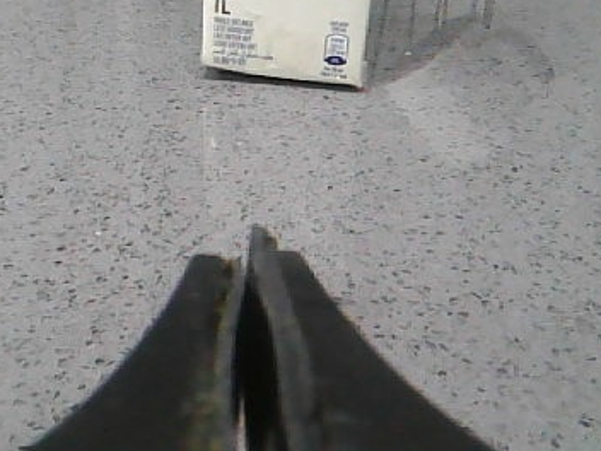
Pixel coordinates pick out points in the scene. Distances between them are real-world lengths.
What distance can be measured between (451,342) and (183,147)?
0.443 ft

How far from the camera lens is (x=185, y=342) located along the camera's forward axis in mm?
91

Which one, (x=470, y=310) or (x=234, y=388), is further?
(x=470, y=310)

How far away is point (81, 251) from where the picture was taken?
258 mm

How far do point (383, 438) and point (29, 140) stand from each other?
0.900 ft

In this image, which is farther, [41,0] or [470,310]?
[41,0]

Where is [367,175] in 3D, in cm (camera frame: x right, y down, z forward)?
(2.5, -1.8, 30.8)

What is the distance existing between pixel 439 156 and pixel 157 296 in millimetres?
132

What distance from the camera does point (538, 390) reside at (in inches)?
8.68

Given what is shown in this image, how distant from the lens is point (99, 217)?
0.275m

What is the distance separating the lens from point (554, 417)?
0.213m

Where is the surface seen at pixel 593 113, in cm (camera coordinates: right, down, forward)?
(12.4, -4.8, 36.2)

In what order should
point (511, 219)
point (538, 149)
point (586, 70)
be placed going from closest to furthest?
point (511, 219) < point (538, 149) < point (586, 70)

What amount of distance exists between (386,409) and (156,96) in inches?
11.73

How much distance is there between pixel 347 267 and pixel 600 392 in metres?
0.076

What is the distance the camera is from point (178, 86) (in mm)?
369

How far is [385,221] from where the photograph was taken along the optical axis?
282 millimetres

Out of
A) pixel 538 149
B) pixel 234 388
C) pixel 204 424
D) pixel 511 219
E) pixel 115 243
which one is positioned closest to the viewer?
pixel 204 424

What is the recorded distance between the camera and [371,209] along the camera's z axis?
0.288 meters

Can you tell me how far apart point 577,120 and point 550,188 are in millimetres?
64

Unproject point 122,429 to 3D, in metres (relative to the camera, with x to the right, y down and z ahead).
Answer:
(-0.015, 0.017, 0.073)

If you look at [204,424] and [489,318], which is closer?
[204,424]

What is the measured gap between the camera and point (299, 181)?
0.987 ft
